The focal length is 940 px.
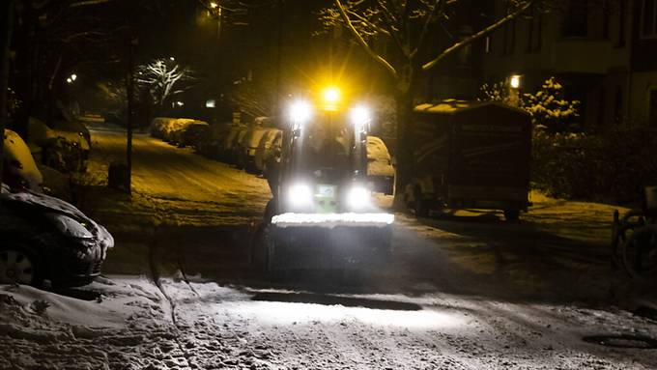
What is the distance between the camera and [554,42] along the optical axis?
113ft

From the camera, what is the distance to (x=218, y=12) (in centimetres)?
2697

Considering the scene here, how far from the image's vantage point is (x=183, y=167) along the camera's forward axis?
127 feet

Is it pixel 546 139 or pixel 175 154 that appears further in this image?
pixel 175 154

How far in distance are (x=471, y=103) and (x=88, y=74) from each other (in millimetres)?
41305

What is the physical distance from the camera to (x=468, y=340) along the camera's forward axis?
9062 mm

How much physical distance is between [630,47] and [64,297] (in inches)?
1076

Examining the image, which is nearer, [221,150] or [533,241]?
[533,241]

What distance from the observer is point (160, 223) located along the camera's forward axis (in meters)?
18.9

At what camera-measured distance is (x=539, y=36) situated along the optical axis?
37.1 metres

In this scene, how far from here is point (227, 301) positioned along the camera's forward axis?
1074 centimetres

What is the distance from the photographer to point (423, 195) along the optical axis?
22672 millimetres

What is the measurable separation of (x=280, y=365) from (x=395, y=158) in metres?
18.7

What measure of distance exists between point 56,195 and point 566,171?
645 inches

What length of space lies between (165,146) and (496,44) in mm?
23472

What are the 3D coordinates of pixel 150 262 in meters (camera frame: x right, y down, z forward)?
(-2.62, 1.13, 13.77)

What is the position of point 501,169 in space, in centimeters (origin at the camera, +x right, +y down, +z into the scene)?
(410, -37, 2219)

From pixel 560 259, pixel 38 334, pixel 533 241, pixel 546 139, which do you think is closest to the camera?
pixel 38 334

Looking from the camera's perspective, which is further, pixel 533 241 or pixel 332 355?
pixel 533 241

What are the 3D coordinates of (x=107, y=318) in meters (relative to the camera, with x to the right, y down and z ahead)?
(-2.10, 1.27, 8.91)

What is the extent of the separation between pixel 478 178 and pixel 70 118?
22803mm

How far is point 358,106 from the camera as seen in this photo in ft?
42.9

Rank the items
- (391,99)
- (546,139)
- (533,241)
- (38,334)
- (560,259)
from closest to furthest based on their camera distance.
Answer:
(38,334), (560,259), (533,241), (546,139), (391,99)
